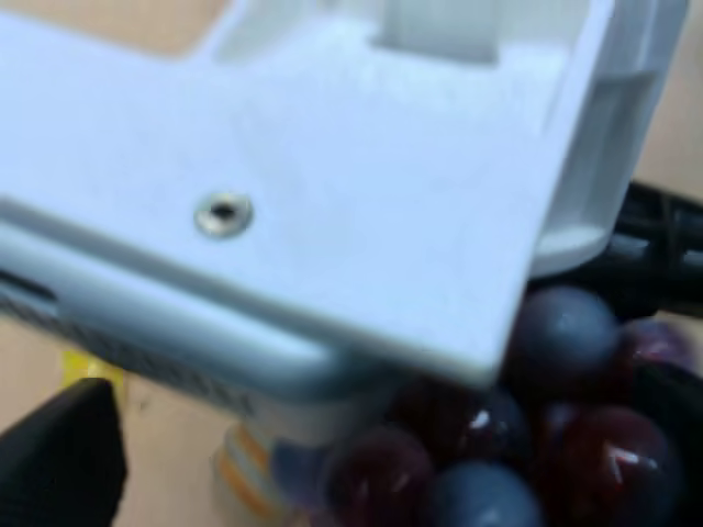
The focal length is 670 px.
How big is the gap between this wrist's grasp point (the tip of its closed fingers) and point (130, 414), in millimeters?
352

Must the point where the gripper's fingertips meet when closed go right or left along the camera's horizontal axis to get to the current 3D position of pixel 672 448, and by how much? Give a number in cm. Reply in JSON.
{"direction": "right", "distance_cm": 4.5}

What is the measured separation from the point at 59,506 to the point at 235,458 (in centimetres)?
27.9

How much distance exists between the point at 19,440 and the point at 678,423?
0.319 ft

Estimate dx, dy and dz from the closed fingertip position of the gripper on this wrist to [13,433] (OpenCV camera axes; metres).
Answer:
(-0.052, -0.004, -0.023)

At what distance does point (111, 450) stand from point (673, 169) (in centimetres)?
36.1

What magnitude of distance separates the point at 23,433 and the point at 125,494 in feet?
1.172

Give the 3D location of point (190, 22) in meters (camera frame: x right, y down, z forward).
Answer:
(-0.117, -0.173, 0.483)

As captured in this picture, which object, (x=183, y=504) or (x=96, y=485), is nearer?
(x=96, y=485)

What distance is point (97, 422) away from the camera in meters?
0.110

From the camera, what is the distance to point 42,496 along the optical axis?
94mm

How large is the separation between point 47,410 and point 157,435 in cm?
34.0

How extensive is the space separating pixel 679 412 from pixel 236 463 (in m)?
0.299

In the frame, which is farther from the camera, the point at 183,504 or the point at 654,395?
the point at 183,504

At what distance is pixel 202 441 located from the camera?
414 millimetres

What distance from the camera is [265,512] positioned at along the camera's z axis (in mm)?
374

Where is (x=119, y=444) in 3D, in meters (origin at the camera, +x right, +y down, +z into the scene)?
(-0.042, 0.032, 0.121)

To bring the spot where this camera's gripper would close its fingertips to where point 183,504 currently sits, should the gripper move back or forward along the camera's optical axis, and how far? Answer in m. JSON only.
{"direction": "forward", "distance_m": 0.286}

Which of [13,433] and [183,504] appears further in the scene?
[183,504]

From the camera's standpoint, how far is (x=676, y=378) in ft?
0.352

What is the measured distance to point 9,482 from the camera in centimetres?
8.6

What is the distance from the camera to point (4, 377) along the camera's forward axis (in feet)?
1.510

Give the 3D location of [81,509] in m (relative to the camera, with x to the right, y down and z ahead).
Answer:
(-0.042, 0.038, 0.105)

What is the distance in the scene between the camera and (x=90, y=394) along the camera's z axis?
0.357 feet

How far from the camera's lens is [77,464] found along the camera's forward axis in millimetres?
103
